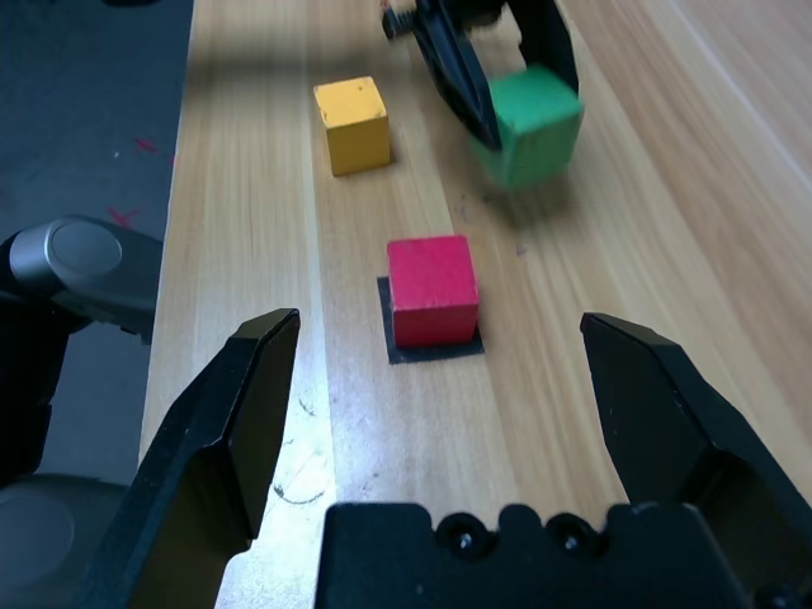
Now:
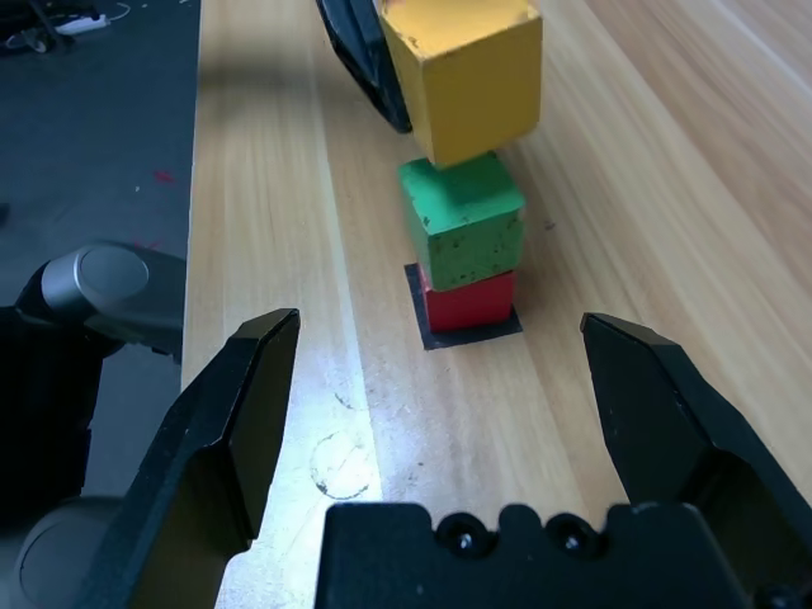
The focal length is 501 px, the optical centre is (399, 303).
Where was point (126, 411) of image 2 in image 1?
[88, 381]
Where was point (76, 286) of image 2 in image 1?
[46, 261]
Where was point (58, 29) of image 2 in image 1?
out of view
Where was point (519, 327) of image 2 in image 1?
[481, 350]
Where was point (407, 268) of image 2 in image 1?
[380, 280]
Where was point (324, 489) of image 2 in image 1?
[281, 492]
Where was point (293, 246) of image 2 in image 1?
[270, 248]
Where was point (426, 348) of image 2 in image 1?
[391, 362]
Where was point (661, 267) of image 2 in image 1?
[620, 302]
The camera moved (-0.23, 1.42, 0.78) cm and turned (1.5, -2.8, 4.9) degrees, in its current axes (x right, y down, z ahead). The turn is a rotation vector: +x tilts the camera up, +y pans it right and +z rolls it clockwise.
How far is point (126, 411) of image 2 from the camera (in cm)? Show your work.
Same point in image 1: (88, 381)
Lens distortion: small
With the camera's turn undone = (88, 381) rotated by (-1.5, 2.8, -4.9) degrees = (128, 417)
Shift in y = 417 - 411 = 6 px, too small to triangulate
Estimated depth: about 108.7 cm
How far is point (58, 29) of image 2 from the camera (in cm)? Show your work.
Same point in image 1: out of view, so can't triangulate
Estimated depth: about 192.3 cm
